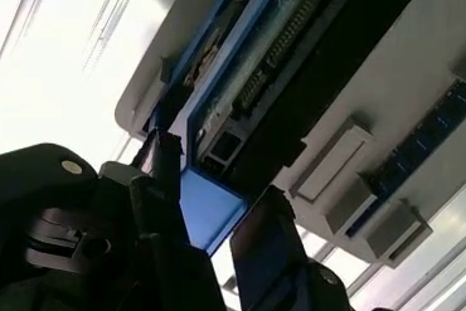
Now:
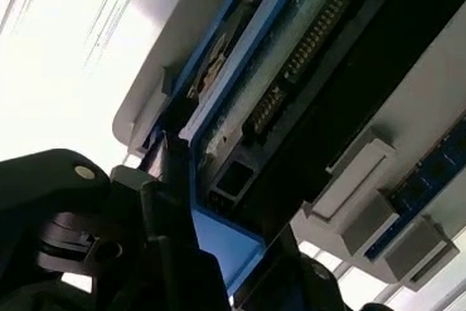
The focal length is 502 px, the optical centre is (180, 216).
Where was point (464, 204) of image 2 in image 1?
[438, 187]
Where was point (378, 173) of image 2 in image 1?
[358, 158]
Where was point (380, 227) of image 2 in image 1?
[359, 207]
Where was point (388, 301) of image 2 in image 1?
[371, 281]
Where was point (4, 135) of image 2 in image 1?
[15, 122]
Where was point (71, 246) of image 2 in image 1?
moved
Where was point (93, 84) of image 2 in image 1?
[97, 76]
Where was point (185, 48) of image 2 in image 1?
[181, 42]
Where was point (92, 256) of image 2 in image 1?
moved
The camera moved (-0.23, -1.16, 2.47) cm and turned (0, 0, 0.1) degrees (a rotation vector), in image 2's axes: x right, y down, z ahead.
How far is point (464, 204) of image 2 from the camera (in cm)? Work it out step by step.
Match in image 1: (438, 187)
Lens distortion: small
With the camera's turn undone = (438, 187) rotated by (0, 0, -0.1) degrees = (438, 187)
Shift in x = 438 − 464 = -26 px
Pixels from centre = 438 − 180 = 258 px
Depth = (focal length × move right − pixels from centre × move ahead) ÷ shift = (502 × (-0.23) − 258 × 2.47) ÷ (-26) = (-115.46 − 637.26) ÷ (-26) = -752.72 ÷ (-26) = 29.0 cm
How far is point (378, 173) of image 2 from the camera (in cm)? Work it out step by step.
Match in image 1: (358, 158)
Lens distortion: small
With the camera's turn undone = (358, 158) rotated by (0, 0, -0.1) degrees = (358, 158)
Shift in x = 358 − 378 = -20 px
Pixels from centre = 358 − 180 = 178 px
Depth = (focal length × move right − pixels from centre × move ahead) ÷ shift = (502 × (-0.23) − 178 × 2.47) ÷ (-20) = (-115.46 − 439.66) ÷ (-20) = -555.12 ÷ (-20) = 27.8 cm
